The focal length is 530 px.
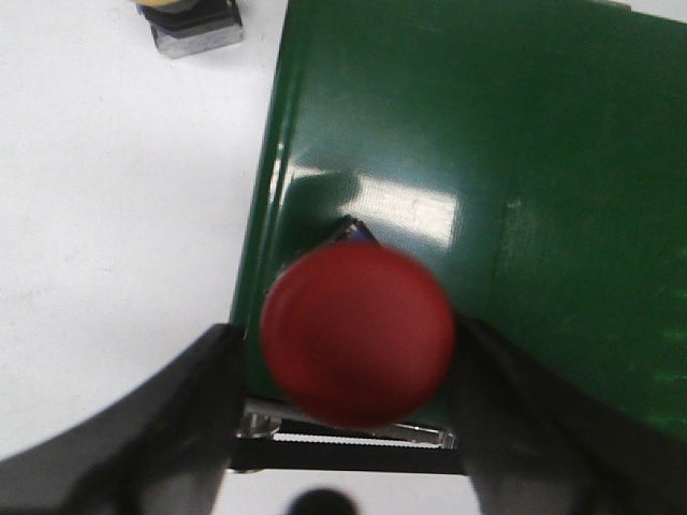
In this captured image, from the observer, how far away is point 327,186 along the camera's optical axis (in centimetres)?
17.6

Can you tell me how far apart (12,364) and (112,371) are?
44 mm

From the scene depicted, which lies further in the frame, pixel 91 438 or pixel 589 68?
pixel 589 68

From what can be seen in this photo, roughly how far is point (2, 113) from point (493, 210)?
21.4cm

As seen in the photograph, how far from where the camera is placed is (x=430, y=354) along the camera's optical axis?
4.28 inches

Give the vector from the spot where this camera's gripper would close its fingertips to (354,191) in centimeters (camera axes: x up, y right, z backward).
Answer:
(4.8, 0.4, -6.0)

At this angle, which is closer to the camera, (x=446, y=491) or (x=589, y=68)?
(x=589, y=68)

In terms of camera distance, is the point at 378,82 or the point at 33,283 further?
the point at 33,283

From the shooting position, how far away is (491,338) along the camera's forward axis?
0.335 feet

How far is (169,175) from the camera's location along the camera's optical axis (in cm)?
24.1

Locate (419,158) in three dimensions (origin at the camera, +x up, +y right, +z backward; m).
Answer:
(0.026, 0.025, -0.177)

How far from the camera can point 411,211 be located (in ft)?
0.584

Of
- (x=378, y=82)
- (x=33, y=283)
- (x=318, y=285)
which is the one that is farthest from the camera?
(x=33, y=283)

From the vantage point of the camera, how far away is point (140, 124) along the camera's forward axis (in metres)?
0.239

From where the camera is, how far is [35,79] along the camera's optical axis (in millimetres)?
235

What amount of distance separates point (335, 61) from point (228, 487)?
199mm

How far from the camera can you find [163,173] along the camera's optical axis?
0.241 m

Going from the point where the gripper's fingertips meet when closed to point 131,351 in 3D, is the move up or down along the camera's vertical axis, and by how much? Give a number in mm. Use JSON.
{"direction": "down", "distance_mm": 20}

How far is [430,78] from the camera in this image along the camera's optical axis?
0.573ft

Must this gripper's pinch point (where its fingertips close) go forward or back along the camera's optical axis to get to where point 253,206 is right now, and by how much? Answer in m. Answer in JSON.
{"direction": "forward", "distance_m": 0.063}

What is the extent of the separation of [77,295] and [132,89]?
0.316 feet

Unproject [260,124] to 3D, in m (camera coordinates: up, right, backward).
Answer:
(0.050, -0.038, -0.241)

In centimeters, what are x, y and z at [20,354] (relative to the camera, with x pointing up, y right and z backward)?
(-5.4, -14.7, -24.3)

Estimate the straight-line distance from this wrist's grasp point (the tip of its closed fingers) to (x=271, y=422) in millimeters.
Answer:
79

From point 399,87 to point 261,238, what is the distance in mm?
68

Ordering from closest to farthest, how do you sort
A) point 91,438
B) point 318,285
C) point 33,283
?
point 91,438 → point 318,285 → point 33,283

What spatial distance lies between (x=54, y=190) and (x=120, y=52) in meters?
0.068
